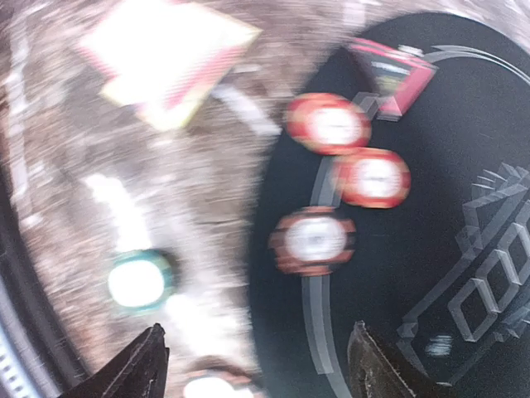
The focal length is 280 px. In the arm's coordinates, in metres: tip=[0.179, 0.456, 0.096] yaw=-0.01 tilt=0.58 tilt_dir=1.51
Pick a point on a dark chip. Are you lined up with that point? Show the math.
Dark chip: at (314, 239)
Spot straight below the gripper: (255, 298)
Error right in the image ≈ 0.036 m
Error up in the image ≈ 0.037 m
Image right, in the arm's axes = (cos(yaw), sin(yaw)) = (cos(-0.01), sin(-0.01)) = (1.000, -0.010)
Image up, in the arm's axes = (-sin(yaw), cos(yaw)) = (0.010, 1.000)
Move = error right × image right + error up × image up = 0.036 × (1.000, -0.010) + 0.037 × (0.010, 1.000) = (0.036, 0.037) m
New position = tip + move = (0.179, 0.456) + (0.036, 0.037) = (0.215, 0.493) m
Distance to move = √(0.036² + 0.037²) = 0.052 m
Lined up (within 0.02 m)? 0.052 ≥ 0.02, so no
